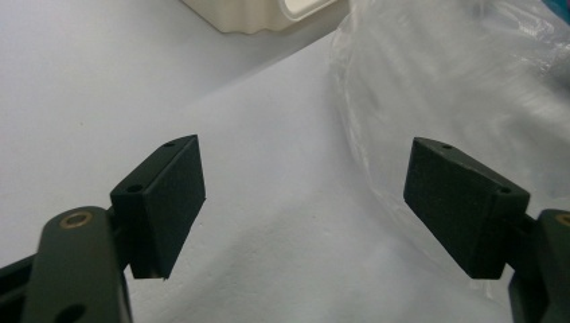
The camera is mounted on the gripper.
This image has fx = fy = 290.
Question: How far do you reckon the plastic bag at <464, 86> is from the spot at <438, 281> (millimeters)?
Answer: 137 mm

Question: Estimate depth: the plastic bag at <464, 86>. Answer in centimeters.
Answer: 20.0 cm

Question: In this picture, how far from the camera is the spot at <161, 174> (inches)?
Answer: 3.0 in

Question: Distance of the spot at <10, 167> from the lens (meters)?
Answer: 0.162 m

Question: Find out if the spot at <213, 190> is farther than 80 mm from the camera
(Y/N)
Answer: Y

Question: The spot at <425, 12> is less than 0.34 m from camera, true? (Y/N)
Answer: Y

